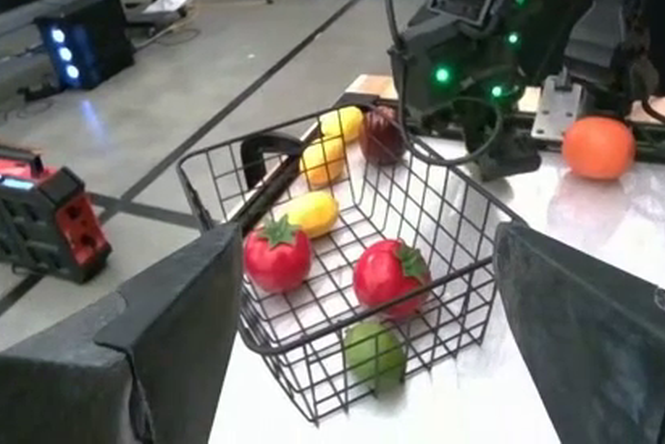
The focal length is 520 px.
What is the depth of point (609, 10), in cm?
57.2
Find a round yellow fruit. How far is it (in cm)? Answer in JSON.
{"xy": [323, 160], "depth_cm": 67.2}
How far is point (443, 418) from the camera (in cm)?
39.6
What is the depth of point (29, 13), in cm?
326.4
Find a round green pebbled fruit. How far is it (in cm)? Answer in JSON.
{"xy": [388, 364], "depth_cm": 40.5}
